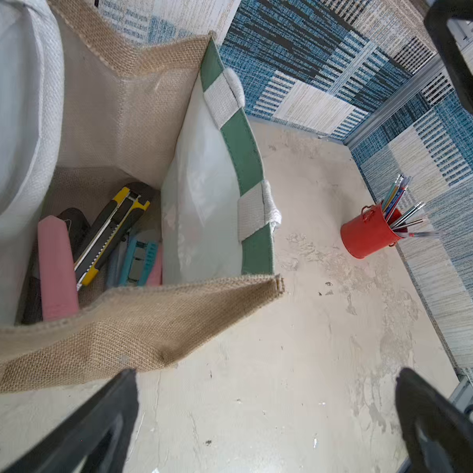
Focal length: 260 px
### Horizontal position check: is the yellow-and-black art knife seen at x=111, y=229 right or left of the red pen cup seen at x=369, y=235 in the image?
Left.

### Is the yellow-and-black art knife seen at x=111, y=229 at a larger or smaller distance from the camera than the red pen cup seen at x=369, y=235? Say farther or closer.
Closer.

